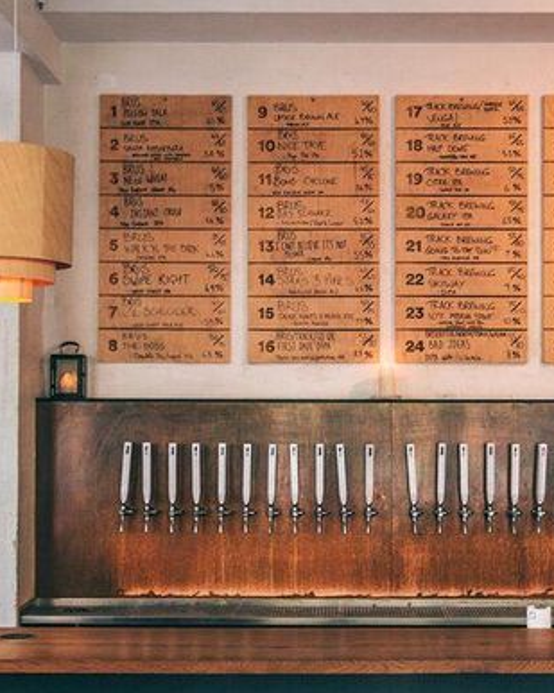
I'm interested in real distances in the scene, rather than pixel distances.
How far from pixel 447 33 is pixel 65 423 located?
2.20 meters

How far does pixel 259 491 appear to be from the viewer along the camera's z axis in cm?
527

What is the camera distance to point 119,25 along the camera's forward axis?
5327mm

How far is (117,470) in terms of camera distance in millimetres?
5324

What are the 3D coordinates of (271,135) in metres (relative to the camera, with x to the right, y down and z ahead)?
(-0.02, -0.87, 5.49)

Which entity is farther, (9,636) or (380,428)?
(380,428)

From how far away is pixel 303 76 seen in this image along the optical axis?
5.50 meters

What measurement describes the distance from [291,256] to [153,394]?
0.81m

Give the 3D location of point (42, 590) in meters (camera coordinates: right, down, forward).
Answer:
(-0.93, 0.98, 5.28)

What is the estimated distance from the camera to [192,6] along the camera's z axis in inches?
201

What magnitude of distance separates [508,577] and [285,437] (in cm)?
105

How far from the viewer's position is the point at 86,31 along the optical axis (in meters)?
5.41

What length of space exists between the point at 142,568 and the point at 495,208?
6.76 feet

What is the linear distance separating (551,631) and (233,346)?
7.91 ft

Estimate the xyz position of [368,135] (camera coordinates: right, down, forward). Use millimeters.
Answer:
(384, -874, 5459)

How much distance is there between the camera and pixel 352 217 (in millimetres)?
5454

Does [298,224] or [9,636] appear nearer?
[9,636]

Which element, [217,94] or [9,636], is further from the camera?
[217,94]

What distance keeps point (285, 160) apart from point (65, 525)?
1.74m

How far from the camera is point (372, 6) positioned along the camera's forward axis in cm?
502

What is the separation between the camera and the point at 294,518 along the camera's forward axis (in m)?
5.21
